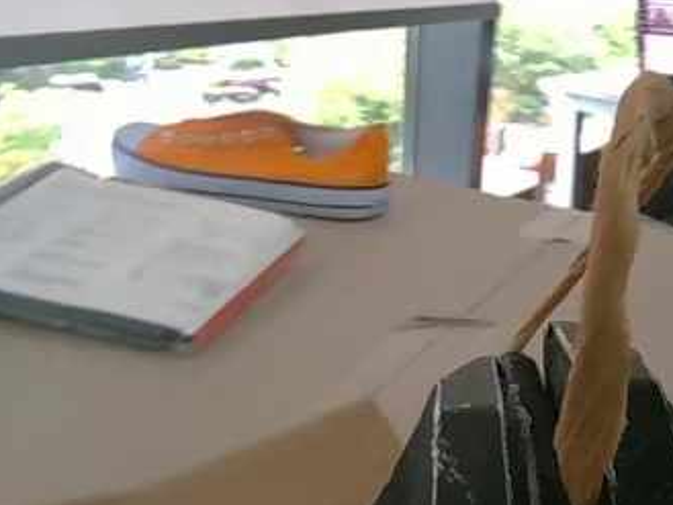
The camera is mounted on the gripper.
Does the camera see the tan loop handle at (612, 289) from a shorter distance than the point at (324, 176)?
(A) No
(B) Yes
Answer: B
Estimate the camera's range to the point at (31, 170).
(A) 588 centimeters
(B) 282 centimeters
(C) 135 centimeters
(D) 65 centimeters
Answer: D
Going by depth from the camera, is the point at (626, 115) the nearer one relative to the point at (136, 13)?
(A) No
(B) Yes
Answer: B
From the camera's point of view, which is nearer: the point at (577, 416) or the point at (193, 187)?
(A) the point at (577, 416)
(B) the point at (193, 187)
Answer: A
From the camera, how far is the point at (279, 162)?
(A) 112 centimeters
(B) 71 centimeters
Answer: B
